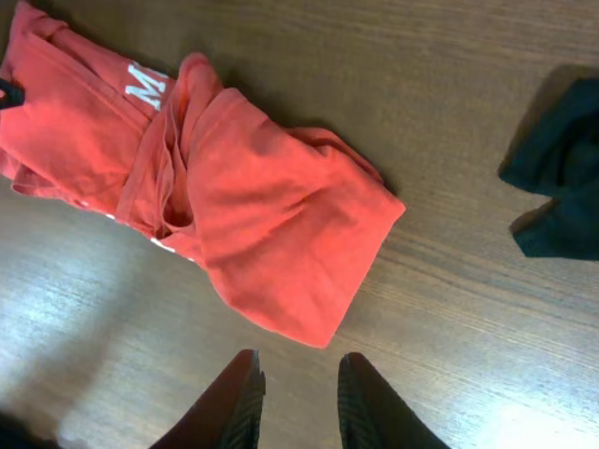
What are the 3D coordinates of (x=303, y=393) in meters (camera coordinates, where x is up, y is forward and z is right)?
(-0.152, 0.364, 0.004)

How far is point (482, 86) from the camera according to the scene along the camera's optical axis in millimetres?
302

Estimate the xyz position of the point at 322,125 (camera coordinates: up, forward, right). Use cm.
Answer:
(8.3, 33.8, 1.9)

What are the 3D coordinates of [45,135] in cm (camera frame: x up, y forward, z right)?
(8.3, 37.1, -23.5)

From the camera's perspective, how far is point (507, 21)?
0.964 ft

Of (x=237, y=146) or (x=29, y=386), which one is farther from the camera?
(x=29, y=386)

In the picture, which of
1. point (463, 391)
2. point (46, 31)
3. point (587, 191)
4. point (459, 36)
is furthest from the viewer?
point (46, 31)

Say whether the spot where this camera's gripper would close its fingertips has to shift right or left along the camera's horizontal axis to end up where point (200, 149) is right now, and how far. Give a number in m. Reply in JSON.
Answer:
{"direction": "left", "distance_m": 0.074}

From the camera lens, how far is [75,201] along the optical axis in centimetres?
38.7

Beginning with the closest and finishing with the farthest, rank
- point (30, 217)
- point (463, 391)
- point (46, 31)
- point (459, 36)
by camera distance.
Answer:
point (459, 36) < point (463, 391) < point (46, 31) < point (30, 217)

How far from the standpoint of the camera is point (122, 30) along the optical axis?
1.259ft

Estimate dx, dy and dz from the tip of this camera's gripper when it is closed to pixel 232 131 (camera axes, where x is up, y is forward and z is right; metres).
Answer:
(0.103, 0.204, -0.049)

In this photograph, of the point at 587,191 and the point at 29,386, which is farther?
the point at 29,386

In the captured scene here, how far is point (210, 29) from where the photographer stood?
35.9 centimetres

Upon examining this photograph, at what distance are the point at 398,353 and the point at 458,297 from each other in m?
0.07

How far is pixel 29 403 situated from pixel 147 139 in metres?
0.35

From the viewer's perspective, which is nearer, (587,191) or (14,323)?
(587,191)

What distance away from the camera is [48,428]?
45.6 cm

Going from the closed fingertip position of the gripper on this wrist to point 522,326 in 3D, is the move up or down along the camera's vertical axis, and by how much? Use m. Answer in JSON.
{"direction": "down", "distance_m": 0.043}

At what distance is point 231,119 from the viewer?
11.79 inches

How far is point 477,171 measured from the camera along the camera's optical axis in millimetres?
308

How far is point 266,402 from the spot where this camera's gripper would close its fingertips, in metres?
0.31

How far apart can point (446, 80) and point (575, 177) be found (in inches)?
4.52

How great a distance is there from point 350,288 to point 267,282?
0.209 ft

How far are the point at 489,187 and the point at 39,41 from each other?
40.5 centimetres

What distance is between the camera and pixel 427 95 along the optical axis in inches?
12.33

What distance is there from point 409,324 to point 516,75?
207 millimetres
